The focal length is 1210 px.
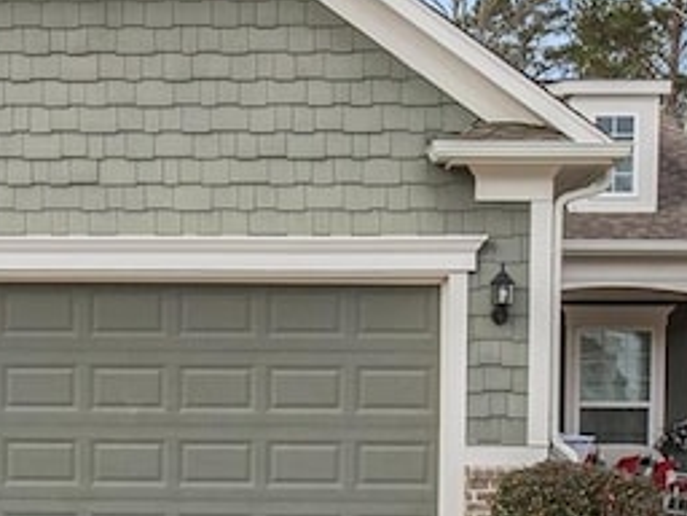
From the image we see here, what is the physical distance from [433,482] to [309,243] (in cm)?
192

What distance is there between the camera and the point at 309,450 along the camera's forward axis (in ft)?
28.4

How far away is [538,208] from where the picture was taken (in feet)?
28.6

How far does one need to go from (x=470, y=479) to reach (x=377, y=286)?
1.50 meters

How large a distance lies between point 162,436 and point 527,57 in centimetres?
2250

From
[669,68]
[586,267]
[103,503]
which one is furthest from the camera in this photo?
[669,68]

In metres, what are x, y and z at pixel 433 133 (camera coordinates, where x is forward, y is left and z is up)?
(8.68, -0.62, 0.88)

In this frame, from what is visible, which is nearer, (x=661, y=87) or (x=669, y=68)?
(x=661, y=87)

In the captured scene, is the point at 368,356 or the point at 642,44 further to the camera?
the point at 642,44

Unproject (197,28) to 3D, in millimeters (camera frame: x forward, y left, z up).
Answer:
(8577, 1045, 1639)

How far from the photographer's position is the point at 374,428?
28.6ft

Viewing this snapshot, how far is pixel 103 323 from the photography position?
8604 millimetres

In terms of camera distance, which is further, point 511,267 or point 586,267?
point 586,267

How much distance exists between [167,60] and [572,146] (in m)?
2.86

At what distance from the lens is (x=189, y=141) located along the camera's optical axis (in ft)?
28.0

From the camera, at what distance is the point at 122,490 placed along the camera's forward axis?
8553 millimetres

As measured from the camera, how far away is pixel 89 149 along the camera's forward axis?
845 cm

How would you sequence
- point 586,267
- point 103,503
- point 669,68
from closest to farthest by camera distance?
point 103,503 < point 586,267 < point 669,68

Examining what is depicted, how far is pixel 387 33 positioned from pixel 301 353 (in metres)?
2.34

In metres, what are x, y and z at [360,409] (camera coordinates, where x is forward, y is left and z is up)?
(8.73, -0.12, -1.09)

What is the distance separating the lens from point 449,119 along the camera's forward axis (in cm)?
872

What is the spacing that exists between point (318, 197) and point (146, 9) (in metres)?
1.82

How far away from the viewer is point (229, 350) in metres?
8.68
